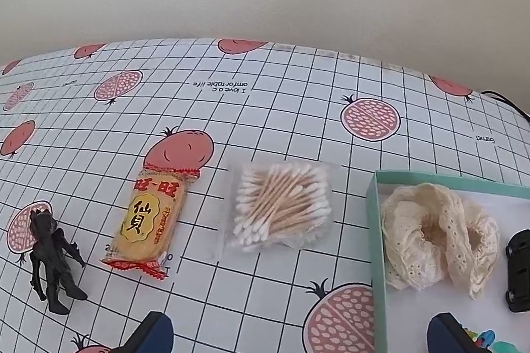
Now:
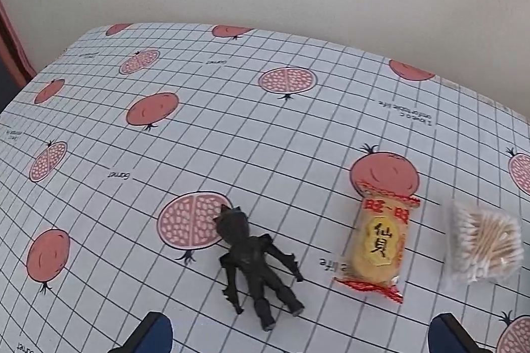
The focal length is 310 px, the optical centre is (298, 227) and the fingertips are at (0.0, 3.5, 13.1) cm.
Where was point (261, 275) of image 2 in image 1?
[53, 265]
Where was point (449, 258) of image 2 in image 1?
[225, 225]
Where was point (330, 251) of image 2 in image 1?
[113, 236]
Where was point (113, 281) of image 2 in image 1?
out of view
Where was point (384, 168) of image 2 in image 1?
[179, 147]
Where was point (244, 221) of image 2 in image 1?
[49, 220]
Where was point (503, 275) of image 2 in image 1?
[303, 236]
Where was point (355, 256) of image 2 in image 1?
[116, 237]
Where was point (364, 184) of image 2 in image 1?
[148, 166]
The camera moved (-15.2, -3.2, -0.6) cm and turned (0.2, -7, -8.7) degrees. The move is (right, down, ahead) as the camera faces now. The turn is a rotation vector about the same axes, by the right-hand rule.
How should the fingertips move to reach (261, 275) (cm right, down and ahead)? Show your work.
In image 1: (53, 265)
Lens distortion: too large to triangulate
Depth by eye ≈ 22.2 cm
Right of the camera = (x - centre x) · depth / focal length = (261 - 298) · 22.2 / 310 = -2.6 cm
Down from the camera = (y - centre y) · depth / focal length = (275 - 227) · 22.2 / 310 = 3.4 cm
Offset = (right, down, depth) - fingertips = (-2.6, 3.4, 22.2) - (0.0, 3.5, 13.1) = (-2.6, -0.1, 9.1) cm
Between the fingers? no
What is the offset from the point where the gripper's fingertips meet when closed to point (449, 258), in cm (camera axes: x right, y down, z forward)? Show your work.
In image 1: (225, 225)
Lens distortion: too large to triangulate
Depth by eye ≈ 24.0 cm
Right of the camera ≈ 12.9 cm
Down from the camera ≈ 2.6 cm
Offset = (right, down, depth) - fingertips = (12.9, 2.6, 24.0) - (0.0, 3.5, 13.1) = (12.9, -0.9, 10.9) cm
Between the fingers? no
